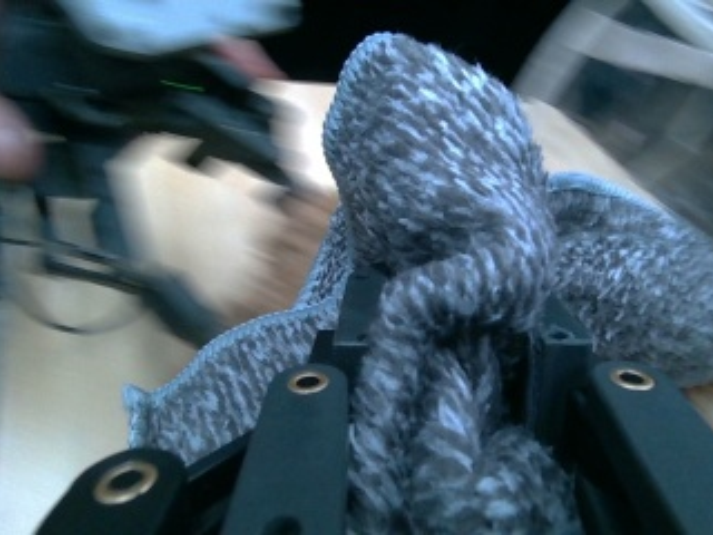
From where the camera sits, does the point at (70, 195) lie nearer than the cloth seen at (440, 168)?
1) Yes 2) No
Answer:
2
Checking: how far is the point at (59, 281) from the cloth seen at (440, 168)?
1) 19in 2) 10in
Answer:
2
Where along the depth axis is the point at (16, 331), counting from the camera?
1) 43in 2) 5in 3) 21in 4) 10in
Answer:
4
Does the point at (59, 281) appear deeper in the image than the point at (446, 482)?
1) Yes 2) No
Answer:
1
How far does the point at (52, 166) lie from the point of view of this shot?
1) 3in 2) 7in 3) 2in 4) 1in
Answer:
2
